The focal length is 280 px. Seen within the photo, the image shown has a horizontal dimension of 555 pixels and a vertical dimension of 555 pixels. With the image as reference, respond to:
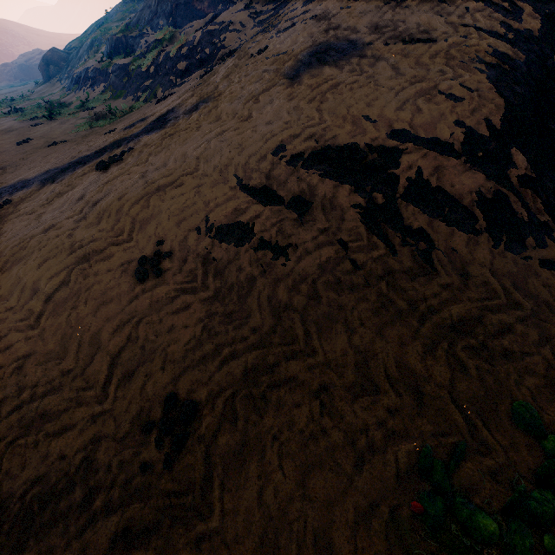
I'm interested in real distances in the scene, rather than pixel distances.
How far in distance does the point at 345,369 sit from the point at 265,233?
1822 millimetres

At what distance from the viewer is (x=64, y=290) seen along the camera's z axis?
11.3ft

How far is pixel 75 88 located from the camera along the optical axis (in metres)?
20.9

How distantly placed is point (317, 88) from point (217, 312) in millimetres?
4125

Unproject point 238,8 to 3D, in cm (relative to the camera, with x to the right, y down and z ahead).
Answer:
(-173, -1179, 1215)

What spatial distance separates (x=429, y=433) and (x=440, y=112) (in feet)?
12.6

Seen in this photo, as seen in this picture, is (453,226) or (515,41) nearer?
(453,226)

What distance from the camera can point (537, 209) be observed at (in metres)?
3.25

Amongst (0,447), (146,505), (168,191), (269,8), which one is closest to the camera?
(146,505)

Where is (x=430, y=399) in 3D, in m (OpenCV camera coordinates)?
(1.22, 0.97, 2.21)

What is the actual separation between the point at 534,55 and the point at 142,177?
6.72 m

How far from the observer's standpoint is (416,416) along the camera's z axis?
2.16 metres

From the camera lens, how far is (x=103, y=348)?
2.93m

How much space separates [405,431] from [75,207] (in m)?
5.49

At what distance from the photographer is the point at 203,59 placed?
37.2ft

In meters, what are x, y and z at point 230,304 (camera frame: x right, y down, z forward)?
(-0.52, 0.30, 3.03)

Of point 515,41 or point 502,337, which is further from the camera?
point 515,41

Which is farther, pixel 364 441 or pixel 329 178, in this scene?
pixel 329 178

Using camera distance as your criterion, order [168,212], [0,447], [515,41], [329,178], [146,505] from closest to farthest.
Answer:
[146,505], [0,447], [329,178], [168,212], [515,41]

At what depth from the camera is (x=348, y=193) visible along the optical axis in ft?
11.4

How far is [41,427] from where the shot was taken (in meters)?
2.49

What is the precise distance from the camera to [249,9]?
11539 millimetres

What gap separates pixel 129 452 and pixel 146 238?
2475 mm
